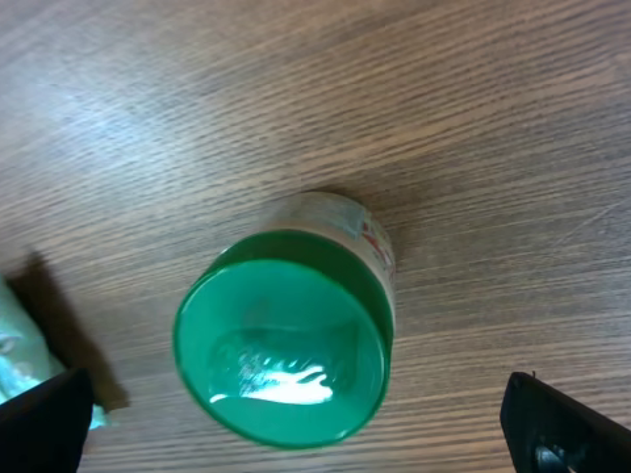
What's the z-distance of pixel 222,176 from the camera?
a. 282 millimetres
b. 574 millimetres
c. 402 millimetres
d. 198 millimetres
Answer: d.
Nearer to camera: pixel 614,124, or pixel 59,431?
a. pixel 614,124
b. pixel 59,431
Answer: b.
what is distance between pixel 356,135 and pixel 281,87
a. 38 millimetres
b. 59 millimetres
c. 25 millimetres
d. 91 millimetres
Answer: a.
